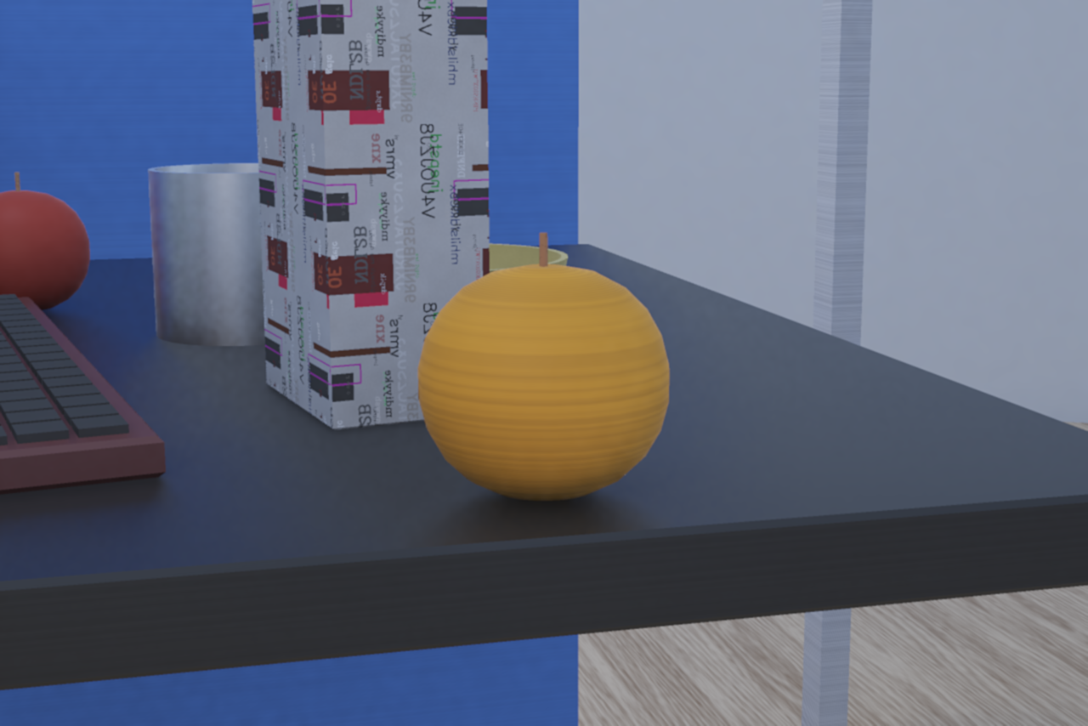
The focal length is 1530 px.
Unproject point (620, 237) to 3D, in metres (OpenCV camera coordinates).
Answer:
(0.206, -0.339, 4.152)

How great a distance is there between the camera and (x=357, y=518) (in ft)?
1.494

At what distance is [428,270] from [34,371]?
164 millimetres

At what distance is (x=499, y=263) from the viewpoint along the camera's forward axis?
787mm

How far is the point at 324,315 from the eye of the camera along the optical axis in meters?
0.567

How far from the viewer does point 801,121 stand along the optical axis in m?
3.985

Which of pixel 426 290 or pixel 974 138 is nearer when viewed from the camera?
pixel 426 290

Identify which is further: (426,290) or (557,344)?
(426,290)

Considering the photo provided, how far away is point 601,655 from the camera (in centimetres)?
238.5

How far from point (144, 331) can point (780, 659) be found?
5.705ft

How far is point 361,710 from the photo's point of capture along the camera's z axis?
1289 millimetres

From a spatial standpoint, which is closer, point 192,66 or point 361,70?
point 361,70

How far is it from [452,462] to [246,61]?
30.73 inches

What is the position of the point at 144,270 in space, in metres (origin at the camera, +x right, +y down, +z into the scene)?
(-0.270, -0.062, 1.038)

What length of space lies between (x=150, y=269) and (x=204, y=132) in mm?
170

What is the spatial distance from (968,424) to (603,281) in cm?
18.7

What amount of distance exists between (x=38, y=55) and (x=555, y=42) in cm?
39.5

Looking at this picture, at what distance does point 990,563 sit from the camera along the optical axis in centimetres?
47.3

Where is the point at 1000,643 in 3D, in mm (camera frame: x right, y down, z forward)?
(723, 443, 2429)

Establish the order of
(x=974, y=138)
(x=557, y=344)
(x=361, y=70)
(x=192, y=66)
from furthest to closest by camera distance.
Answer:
(x=974, y=138), (x=192, y=66), (x=361, y=70), (x=557, y=344)

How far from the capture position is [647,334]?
0.457m

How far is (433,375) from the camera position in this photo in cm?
45.5

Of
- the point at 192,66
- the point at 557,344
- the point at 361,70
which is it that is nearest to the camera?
the point at 557,344
